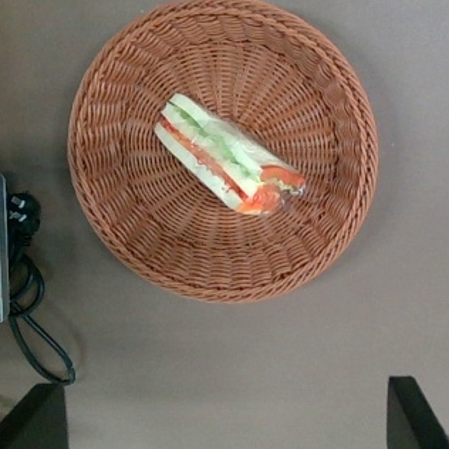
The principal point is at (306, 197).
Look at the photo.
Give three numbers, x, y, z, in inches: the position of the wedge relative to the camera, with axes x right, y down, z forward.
(-2.7, -1.5, 18.7)
